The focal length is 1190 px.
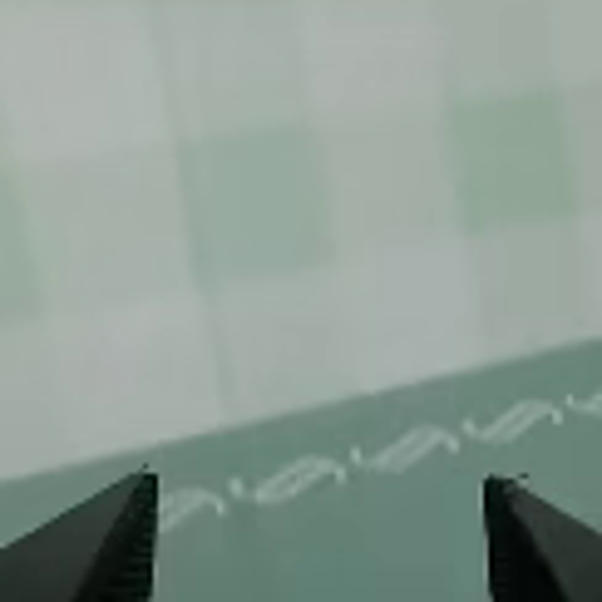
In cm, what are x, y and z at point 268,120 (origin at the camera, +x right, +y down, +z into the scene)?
(-0.8, -4.6, 30.6)

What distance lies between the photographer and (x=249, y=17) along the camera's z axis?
0.304 meters

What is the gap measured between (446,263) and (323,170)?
4.4 cm

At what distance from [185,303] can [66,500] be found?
0.185 ft

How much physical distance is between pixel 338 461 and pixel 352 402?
16 mm

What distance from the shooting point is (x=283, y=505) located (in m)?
0.309

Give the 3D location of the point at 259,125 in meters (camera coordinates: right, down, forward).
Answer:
(-0.011, -0.045, 0.305)

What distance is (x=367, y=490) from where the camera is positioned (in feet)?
1.042

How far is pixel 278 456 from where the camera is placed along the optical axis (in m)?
0.308

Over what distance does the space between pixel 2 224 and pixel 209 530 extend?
0.092 meters

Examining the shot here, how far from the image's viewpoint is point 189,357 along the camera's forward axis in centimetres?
29.9

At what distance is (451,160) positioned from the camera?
0.325 meters

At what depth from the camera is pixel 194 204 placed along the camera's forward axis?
0.299m

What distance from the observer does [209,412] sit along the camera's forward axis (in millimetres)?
301

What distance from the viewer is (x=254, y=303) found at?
1.000ft

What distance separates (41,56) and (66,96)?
0.42 inches

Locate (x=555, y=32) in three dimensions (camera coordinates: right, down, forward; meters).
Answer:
(0.072, -0.076, 0.337)

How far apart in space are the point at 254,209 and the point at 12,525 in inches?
3.86
